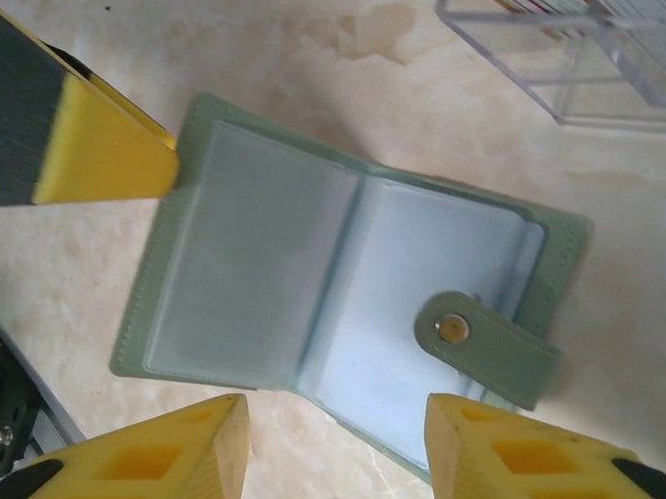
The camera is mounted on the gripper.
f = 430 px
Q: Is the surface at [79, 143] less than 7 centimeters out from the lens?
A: no
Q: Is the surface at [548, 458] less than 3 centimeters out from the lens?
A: no
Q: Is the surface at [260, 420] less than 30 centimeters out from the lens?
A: yes
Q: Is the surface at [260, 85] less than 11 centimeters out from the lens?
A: no
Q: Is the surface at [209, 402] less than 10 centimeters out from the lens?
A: yes
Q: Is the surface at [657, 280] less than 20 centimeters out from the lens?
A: yes
